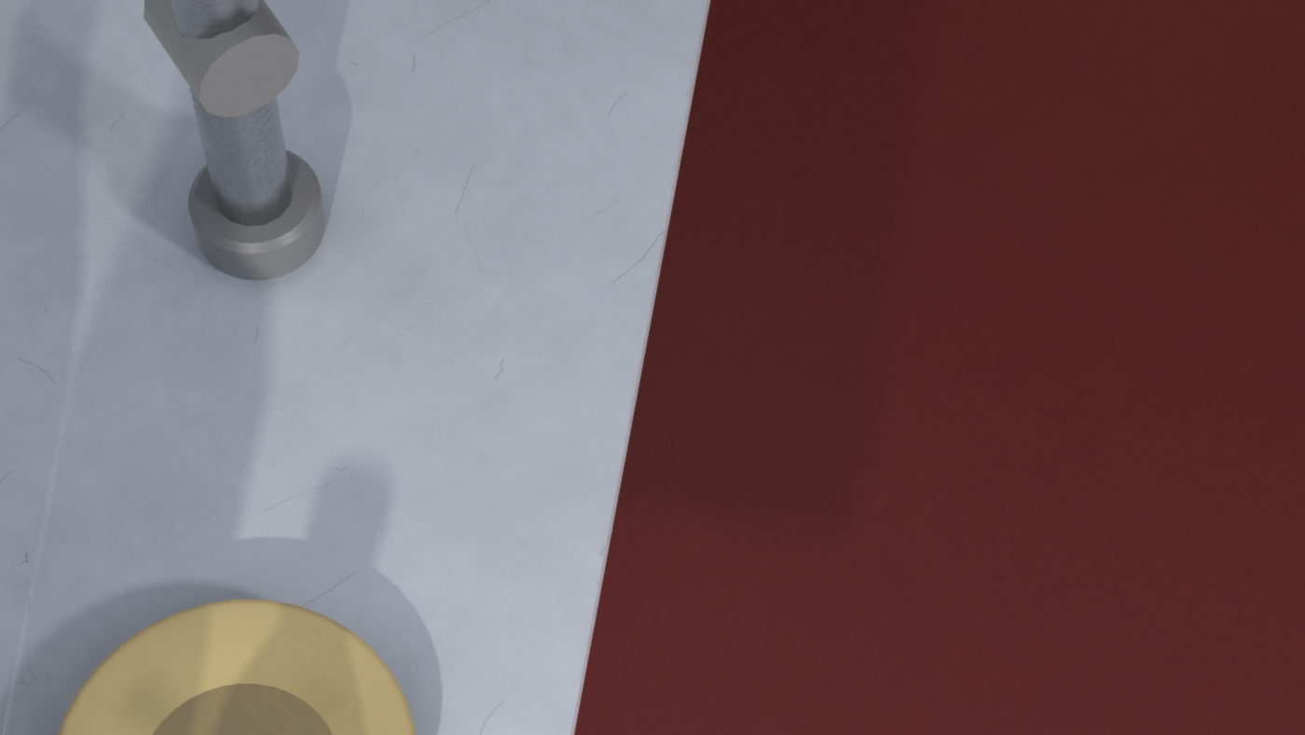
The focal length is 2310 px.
What distance separates the surface at x=260, y=234 from the camera? I need it in meters.
1.26

depth from camera for the surface at x=130, y=183
I need it in meters.
1.32

Checking: how far is the surface at x=229, y=159 from my camera right now? I need it in meters.
1.21

What's the camera depth reading for the surface at x=247, y=643? I need it in meters.
1.16

If I'm looking through this camera, how far away is the surface at x=215, y=647? I need it in meters.
1.16

Give the depth of the surface at x=460, y=267 relative to the camera. I need it in meters.
1.29

Depth of the surface at x=298, y=251 from the viewer? I need it in meters.
1.27

how far apart the surface at x=460, y=267 and the surface at x=130, y=183
I need it in meters.
0.20

